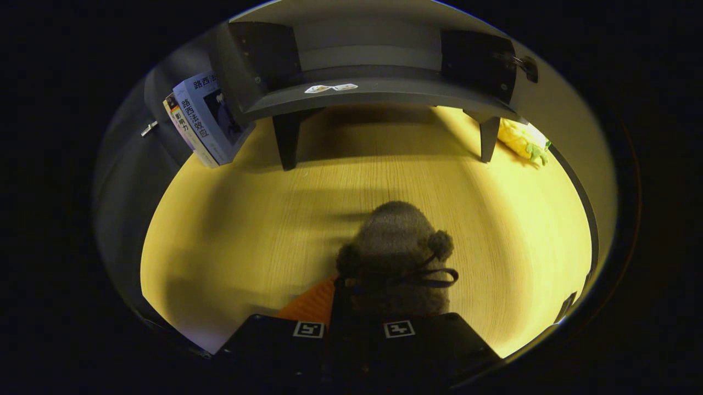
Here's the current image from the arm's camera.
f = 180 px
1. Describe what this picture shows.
A wide-angle view shows a black gripper at a fuzzy brown plush-like object on a pale wood-grain surface, with a dark raised shelf or stand behind it, books on the left and a yellow item on the right.
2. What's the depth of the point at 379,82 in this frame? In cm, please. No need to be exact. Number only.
16
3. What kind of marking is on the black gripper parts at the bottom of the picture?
They carry square black and white markers that look like printed tags.
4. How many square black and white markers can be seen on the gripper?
There are two square markers on the gripper.
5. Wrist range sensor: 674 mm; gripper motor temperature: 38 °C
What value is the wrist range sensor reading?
The wrist range sensor reads 674 mm.
